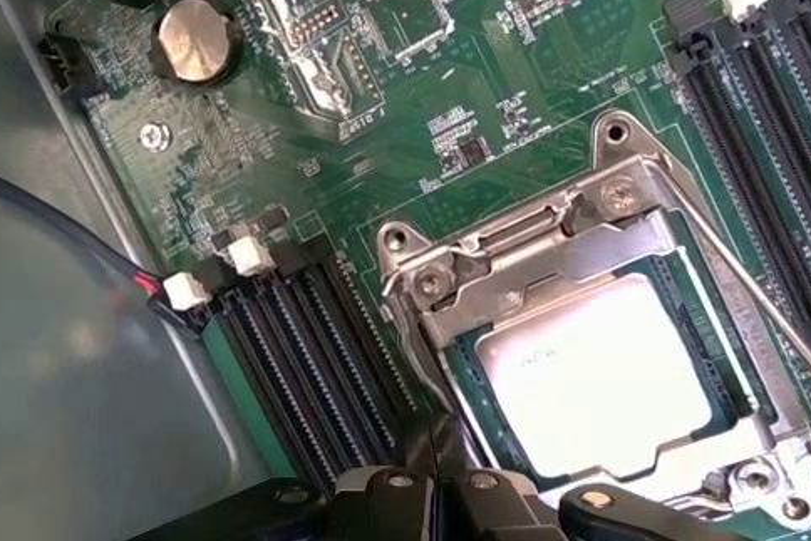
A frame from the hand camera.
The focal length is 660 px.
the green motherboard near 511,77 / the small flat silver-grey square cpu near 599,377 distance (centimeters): 7
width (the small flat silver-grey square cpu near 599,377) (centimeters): 4
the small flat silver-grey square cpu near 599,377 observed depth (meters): 0.15
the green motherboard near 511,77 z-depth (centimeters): 15
